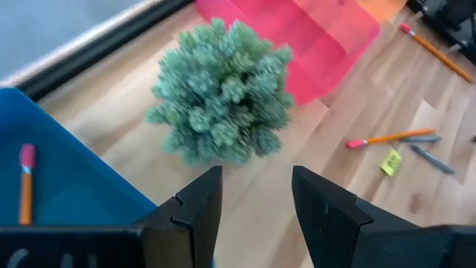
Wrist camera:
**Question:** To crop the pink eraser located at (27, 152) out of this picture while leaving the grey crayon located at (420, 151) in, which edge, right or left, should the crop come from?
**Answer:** left

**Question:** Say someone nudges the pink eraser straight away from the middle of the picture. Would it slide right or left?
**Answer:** left

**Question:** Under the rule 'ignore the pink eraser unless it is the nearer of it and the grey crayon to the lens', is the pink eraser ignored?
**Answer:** no

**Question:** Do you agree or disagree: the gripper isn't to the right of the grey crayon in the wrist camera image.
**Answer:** agree

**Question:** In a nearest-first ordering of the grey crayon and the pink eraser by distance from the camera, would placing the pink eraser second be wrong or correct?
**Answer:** wrong

